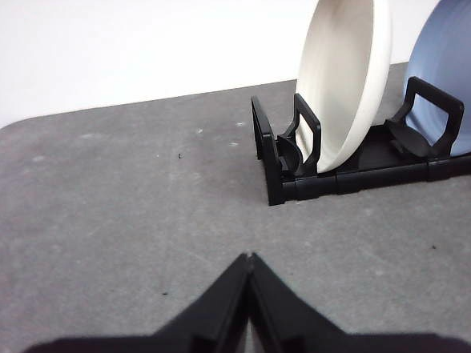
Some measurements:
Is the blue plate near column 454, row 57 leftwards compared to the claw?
no
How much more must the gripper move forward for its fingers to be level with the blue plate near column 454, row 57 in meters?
about 0.342 m
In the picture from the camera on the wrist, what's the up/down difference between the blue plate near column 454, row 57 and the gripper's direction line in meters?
0.069 m up
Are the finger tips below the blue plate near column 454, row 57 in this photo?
yes
